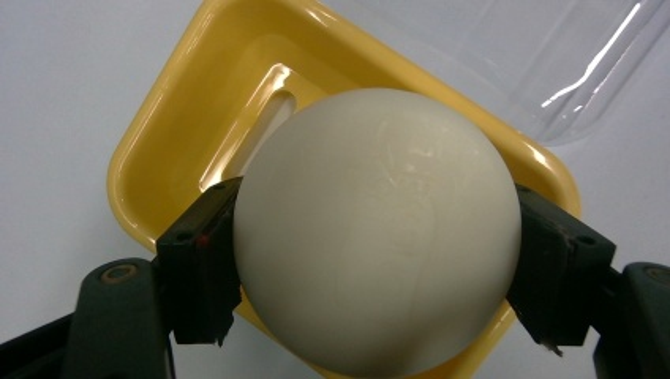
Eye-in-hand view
depth reading for point (326, 138) - 3 inches
pixel of the white egg-shaped ball - (378, 237)
deeper of point (60, 114) and point (308, 277) - point (60, 114)
small yellow tray pixel - (169, 138)
